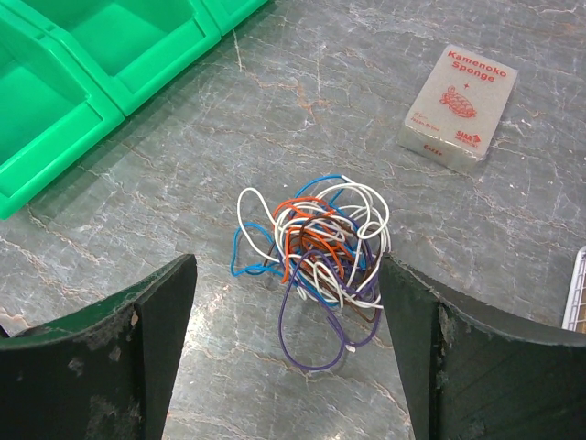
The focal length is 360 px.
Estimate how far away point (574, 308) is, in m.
0.250
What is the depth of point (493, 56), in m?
0.361
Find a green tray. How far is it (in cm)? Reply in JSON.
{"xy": [229, 13], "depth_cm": 33.4}
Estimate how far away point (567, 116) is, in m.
0.329
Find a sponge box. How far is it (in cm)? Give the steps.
Location: (449, 127)
Edges: (419, 93), (496, 124)
Apparent span = √((496 - 419)² + (124 - 93)²) = 83 px
Physical span ≈ 6.8 cm
Distance from the camera = focal length · physical span / apparent span = 360 · 6.8 / 83 = 29.5 cm
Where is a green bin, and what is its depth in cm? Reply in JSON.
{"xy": [133, 45], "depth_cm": 36.5}
